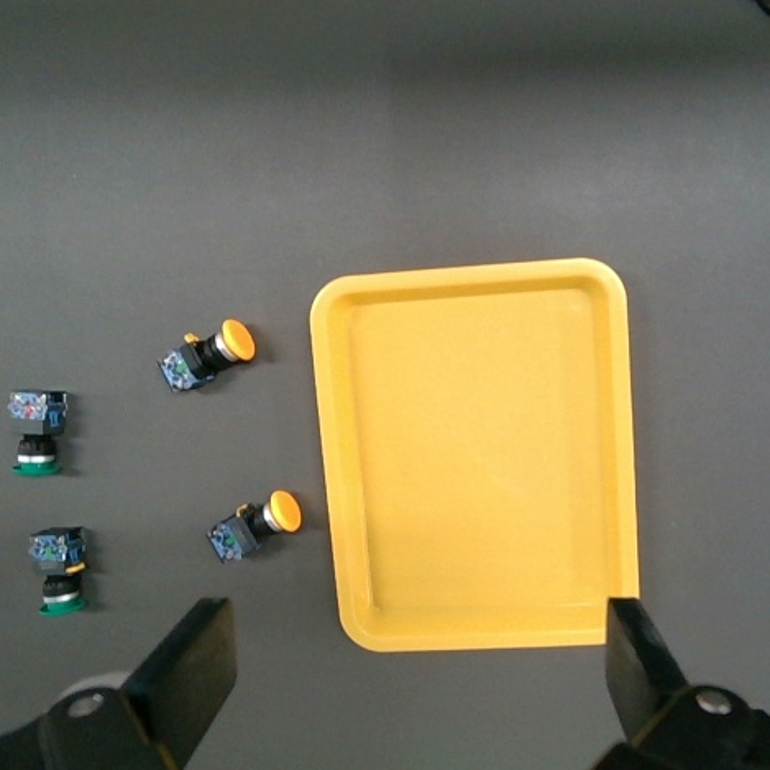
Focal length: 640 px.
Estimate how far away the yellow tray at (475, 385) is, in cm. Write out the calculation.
True span ≈ 32.9 cm
Edges: (465, 268), (490, 646)
Span in pixels = √((490 - 465)² + (646 - 268)²) = 379 px
Distance = focal length · true span / span in pixels = 640 · 32.9 / 379 = 55.6 cm
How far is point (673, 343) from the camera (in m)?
0.548
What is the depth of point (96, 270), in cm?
58.4
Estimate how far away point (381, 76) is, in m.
0.543
